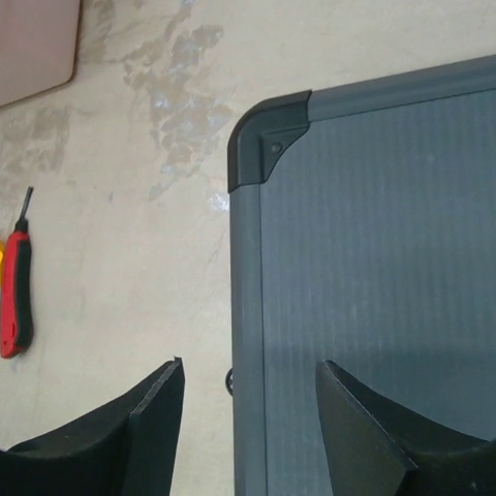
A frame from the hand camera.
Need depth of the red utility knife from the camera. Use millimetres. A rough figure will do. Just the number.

493

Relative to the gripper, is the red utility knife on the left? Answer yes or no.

Yes

